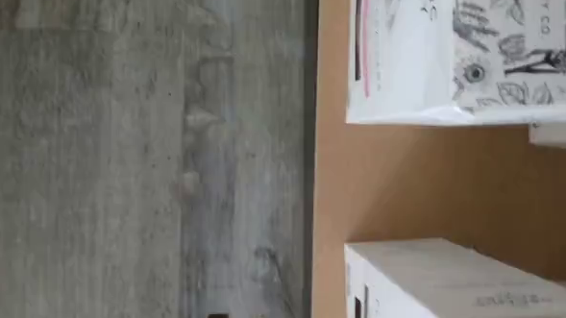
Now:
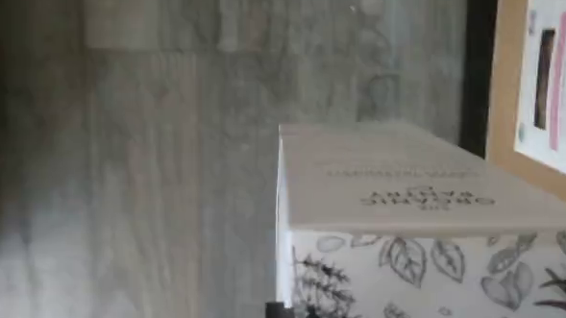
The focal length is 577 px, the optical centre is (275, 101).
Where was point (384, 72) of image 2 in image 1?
[216, 54]
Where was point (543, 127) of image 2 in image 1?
[360, 75]
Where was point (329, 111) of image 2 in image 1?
[150, 99]
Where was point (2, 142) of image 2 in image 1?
out of view
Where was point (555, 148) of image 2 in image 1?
[368, 93]
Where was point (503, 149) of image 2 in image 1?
[332, 123]
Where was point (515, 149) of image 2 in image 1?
[347, 121]
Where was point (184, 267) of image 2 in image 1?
out of view
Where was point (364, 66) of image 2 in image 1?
[192, 47]
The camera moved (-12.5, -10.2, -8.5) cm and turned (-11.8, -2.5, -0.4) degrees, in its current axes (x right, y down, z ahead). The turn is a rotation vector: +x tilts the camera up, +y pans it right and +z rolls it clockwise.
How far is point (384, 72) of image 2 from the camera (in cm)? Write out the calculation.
In image 1: (216, 54)
Lens distortion: small
With the camera's turn undone = (216, 54) rotated by (11.8, 2.5, 0.4) degrees = (240, -69)
Shift in x = 240 − 384 = -144 px
Pixels from centre = 240 − 275 = -35 px
Depth = (focal length × move right − pixels from centre × move ahead) ÷ shift = (577 × (-12.5) − (-35) × (-8.5)) ÷ (-144) = (-7212.5 − 297.5) ÷ (-144) = -7510 ÷ (-144) = 52.2 cm
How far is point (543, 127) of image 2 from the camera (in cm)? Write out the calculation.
In image 1: (360, 75)
Lens distortion: small
With the camera's turn undone = (360, 75) rotated by (11.8, 2.5, 0.4) degrees = (390, -47)
Shift in y = -47 − 127 = -174 px
Pixels from centre = -47 − 101 = -148 px
Depth = (focal length × move down − pixels from centre × move ahead) ÷ shift = (577 × (-10.2) − (-148) × (-8.5)) ÷ (-174) = (-5885.4 − 1258) ÷ (-174) = -7143.4 ÷ (-174) = 41.1 cm
